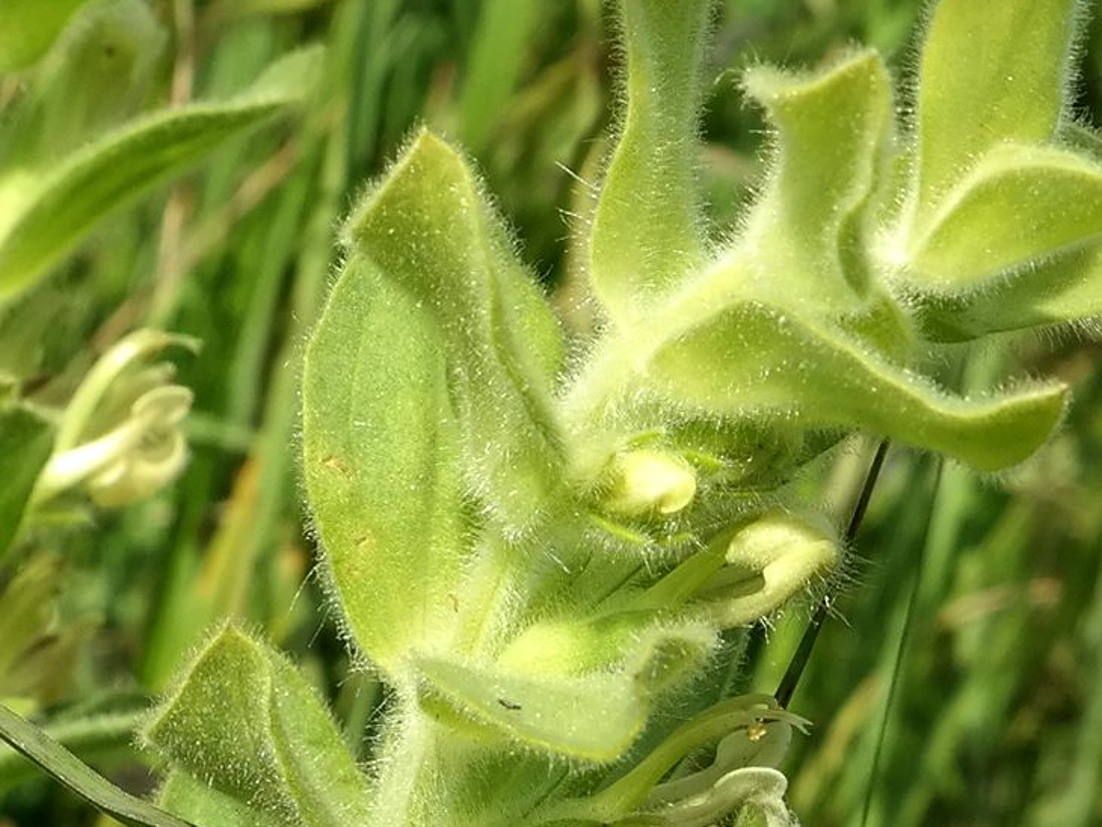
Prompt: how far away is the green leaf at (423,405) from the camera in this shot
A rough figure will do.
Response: 13 cm or so.

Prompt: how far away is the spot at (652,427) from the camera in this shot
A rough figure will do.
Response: 12 cm or so.

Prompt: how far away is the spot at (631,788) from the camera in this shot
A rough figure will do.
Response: 12 cm or so.

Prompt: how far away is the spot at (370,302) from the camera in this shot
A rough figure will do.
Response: 13 cm or so.

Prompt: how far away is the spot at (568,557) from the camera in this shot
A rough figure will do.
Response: 12 cm or so.

